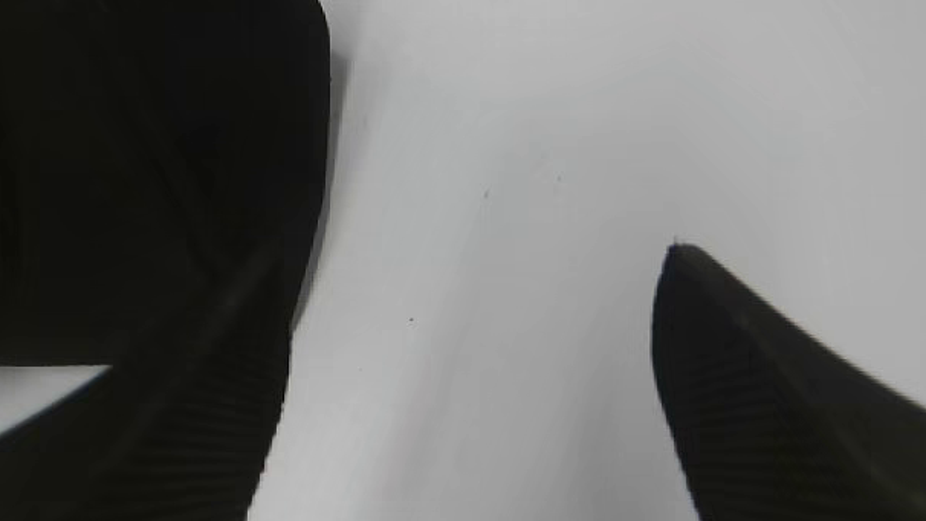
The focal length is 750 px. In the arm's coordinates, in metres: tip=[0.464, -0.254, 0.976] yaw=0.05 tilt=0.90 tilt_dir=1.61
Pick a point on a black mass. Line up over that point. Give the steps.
Black mass: pixel (144, 45)
Where the gripper would land: (460, 449)
Gap right in the image: about -0.079 m
Gap up in the image: about 0.078 m
Image right, in the arm's axes = (cos(yaw), sin(yaw)) = (cos(0.05), sin(0.05)) = (0.999, 0.050)
Image up, in the arm's axes = (-sin(yaw), cos(yaw)) = (-0.050, 0.999)
Move = gap right * image right + gap up * image up = -0.079 * (0.999, 0.050) + 0.078 * (-0.050, 0.999) = (-0.083, 0.074) m
Target = tip + move = (0.464, -0.254) + (-0.083, 0.074) = (0.381, -0.180) m
Distance to move = sqrt((-0.083)^2 + 0.074^2) = 0.111 m
Already lined up (within 0.02 m)? 0.111 >= 0.02, so no
